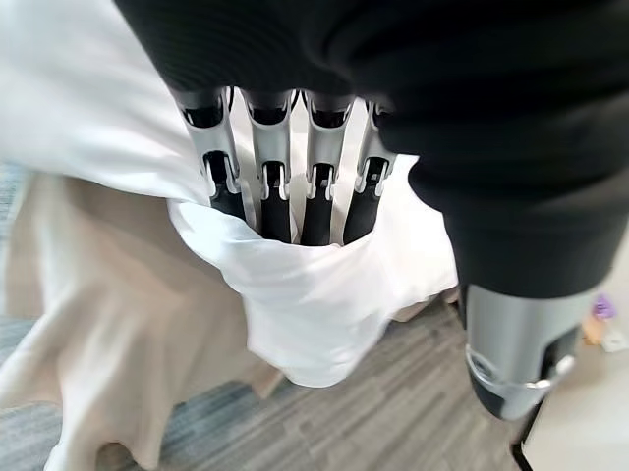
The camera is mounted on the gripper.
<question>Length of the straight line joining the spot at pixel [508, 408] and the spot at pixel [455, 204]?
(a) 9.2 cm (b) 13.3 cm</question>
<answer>a</answer>
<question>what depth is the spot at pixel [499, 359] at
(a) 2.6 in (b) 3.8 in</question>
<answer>b</answer>
